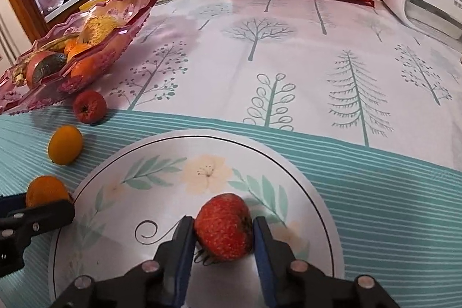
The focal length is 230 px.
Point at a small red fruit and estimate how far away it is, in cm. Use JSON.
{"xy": [88, 104], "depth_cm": 18.1}
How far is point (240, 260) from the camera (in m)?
0.121
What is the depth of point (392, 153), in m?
0.143
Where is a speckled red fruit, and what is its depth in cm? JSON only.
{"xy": [223, 222], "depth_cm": 10.3}
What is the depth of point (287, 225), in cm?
12.8
